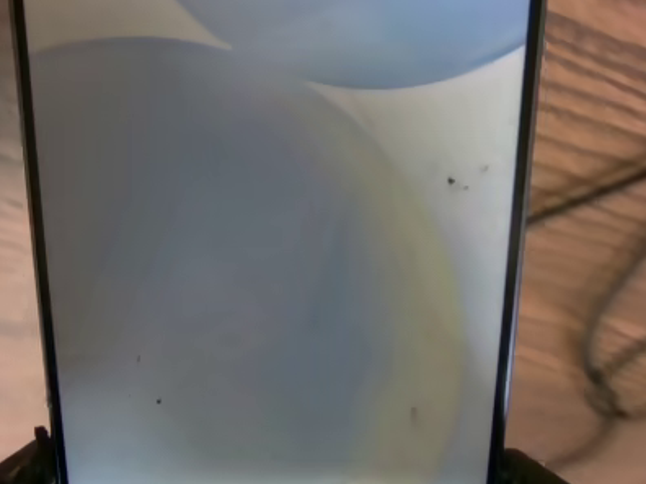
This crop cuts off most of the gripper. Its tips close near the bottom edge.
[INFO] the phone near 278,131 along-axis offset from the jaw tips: 6 millimeters
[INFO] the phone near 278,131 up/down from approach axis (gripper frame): 59 millimeters up
